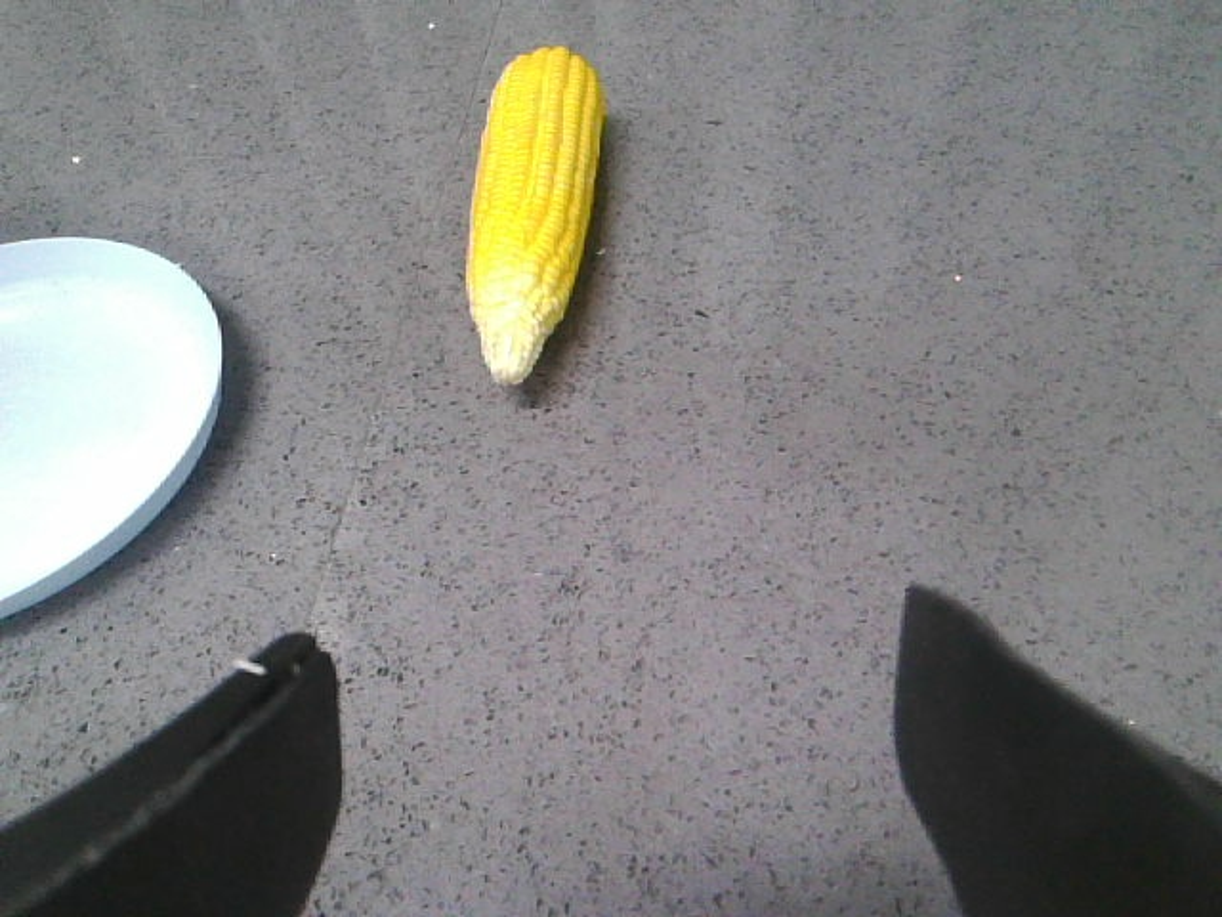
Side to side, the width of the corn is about 4.6 cm.
